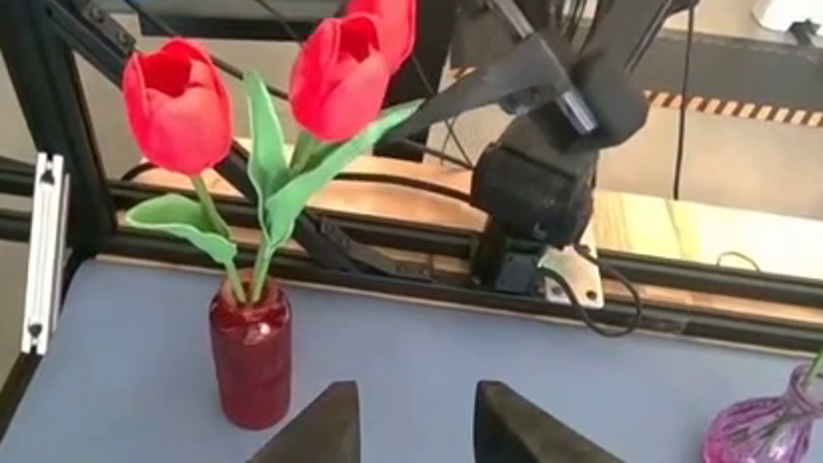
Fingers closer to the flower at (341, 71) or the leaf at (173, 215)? the flower
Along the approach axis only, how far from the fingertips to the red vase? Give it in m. 0.266 metres
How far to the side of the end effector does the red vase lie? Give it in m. 0.077 metres to the left
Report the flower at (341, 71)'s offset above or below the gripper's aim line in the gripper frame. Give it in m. 0.052 metres up
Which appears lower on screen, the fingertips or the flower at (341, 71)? the fingertips
